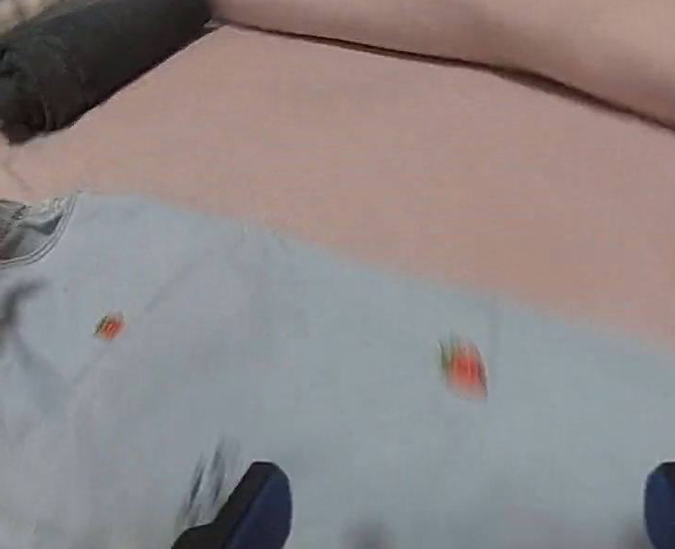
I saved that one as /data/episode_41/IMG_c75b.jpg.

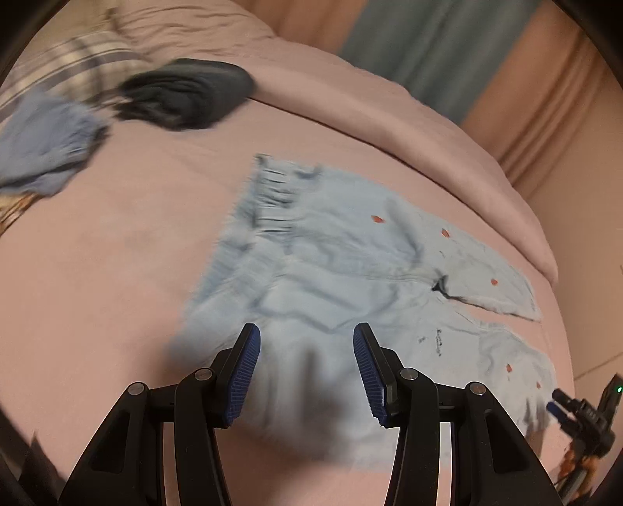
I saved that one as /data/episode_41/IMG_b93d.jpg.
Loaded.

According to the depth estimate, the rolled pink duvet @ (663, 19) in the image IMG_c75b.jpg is 24 centimeters from the camera.
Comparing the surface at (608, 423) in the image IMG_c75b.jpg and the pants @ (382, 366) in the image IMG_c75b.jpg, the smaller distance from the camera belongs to the surface at (608, 423) in the image IMG_c75b.jpg.
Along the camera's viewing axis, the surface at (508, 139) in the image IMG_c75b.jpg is 26 centimeters out.
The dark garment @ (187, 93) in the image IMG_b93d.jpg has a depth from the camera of 23 centimeters.
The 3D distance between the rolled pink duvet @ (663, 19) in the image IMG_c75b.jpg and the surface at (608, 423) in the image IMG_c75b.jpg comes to 21 centimeters.
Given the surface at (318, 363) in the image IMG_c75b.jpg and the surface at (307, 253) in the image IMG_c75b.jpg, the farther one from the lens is the surface at (307, 253) in the image IMG_c75b.jpg.
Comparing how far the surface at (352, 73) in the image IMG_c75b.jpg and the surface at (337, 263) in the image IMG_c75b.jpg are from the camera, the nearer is the surface at (337, 263) in the image IMG_c75b.jpg.
